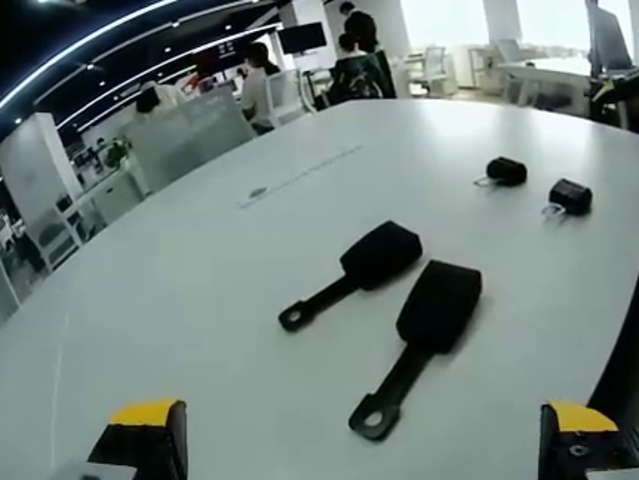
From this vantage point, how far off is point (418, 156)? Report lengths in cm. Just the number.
52.4
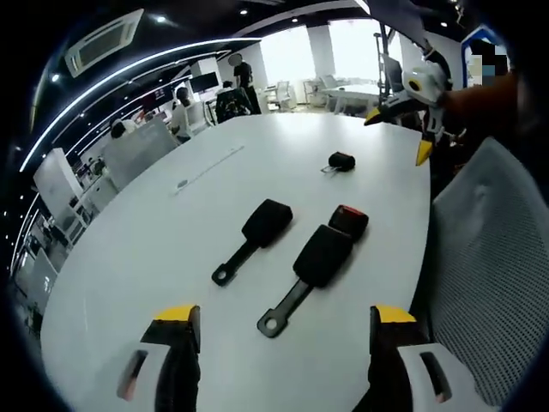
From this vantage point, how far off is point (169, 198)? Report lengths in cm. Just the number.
43.4
